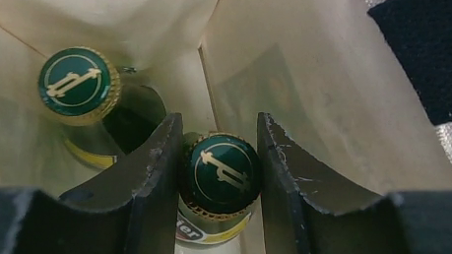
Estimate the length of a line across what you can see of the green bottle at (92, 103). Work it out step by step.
Real size ≈ 4.8 cm
Edge pixels: (63, 133), (127, 69)
Size in pixels = √((127 − 63)² + (133 − 69)²) = 91 px
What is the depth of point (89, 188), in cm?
8.1
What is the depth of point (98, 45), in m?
0.20
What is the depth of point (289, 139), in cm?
11.6
